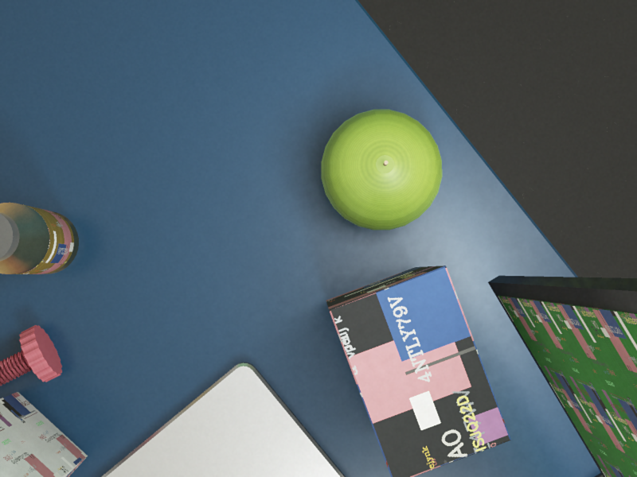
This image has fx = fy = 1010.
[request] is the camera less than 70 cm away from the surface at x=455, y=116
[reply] No.
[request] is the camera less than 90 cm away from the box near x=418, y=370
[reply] Yes.
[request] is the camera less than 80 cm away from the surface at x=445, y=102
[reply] No.
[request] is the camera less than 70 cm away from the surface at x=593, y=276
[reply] No.
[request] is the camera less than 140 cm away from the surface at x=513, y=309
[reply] Yes.
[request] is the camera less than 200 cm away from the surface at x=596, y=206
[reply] Yes.
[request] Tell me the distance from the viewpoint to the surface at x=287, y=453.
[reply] It's 70.4 cm away.
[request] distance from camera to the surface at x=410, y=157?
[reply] Somewhere near 65.0 cm.
